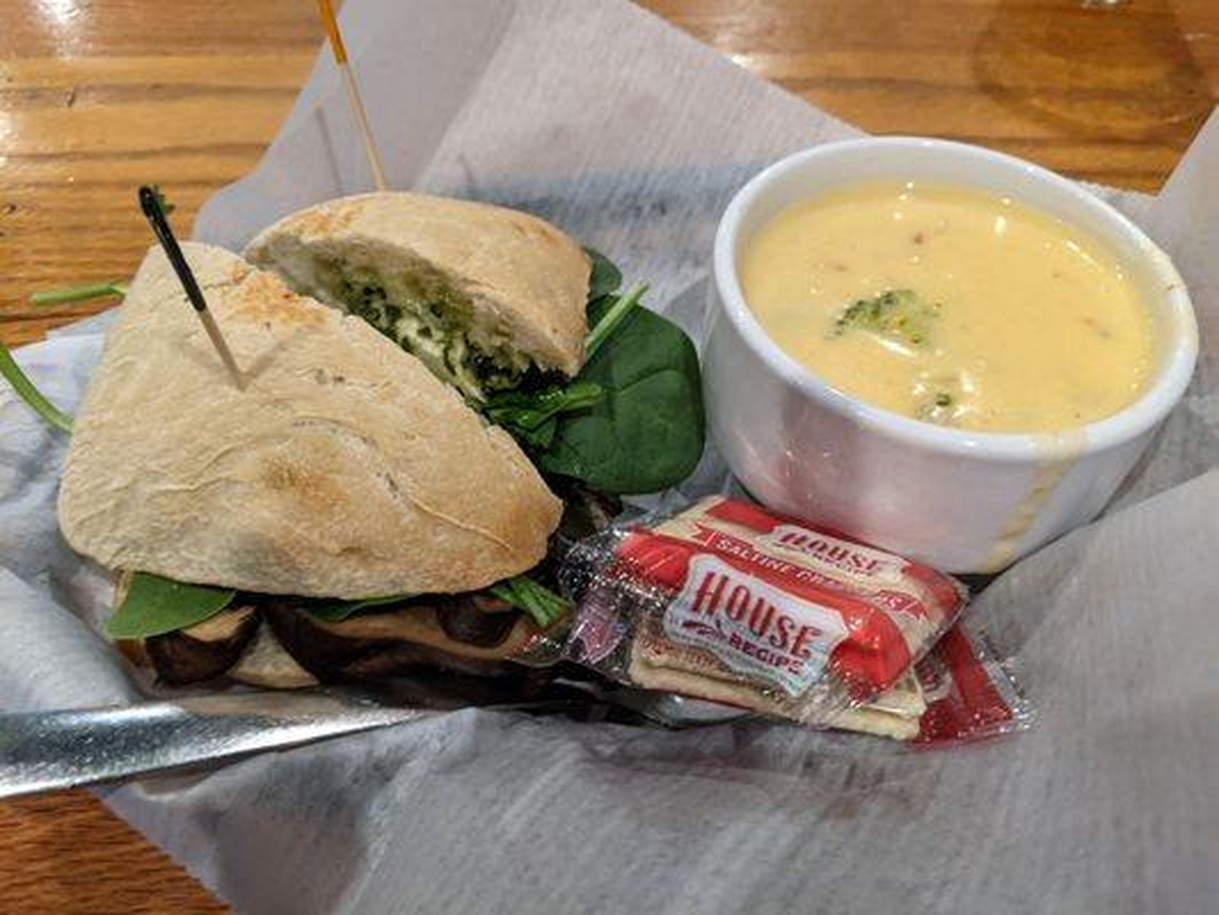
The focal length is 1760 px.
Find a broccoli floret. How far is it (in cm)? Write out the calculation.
Pixel: (890, 316)
Opposite edges: (838, 319), (938, 314)
Apparent size = √((938 − 838)² + (319 − 314)²) = 100 px
Actual size ≈ 2.5 cm
Depth = focal length × actual size / apparent size = 1760 × 2.5 / 100 = 44.0 cm
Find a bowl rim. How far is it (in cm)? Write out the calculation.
Pixel: (943, 435)
Opposite edges: (714, 248), (1190, 376)
Apparent size = √((1190 − 714)² + (376 − 248)²) = 493 px
Actual size ≈ 11.4 cm
Depth = focal length × actual size / apparent size = 1760 × 11.4 / 493 = 40.7 cm
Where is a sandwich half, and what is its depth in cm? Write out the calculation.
Pixel: (298, 488)
Opposite edges: (97, 374), (540, 625)
Apparent size = √((540 − 97)² + (625 − 374)²) = 509 px
Actual size ≈ 12.0 cm
Depth = focal length × actual size / apparent size = 1760 × 12.0 / 509 = 41.5 cm
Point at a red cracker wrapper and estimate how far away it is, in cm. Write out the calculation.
Pixel: (753, 611)
Opposite edges: (566, 589), (950, 625)
Apparent size = √((950 − 566)² + (625 − 589)²) = 386 px
Actual size ≈ 9.1 cm
Depth = focal length × actual size / apparent size = 1760 × 9.1 / 386 = 41.5 cm
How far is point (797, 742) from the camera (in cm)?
41.1
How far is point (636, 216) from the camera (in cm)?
53.1
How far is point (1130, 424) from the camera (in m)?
0.401
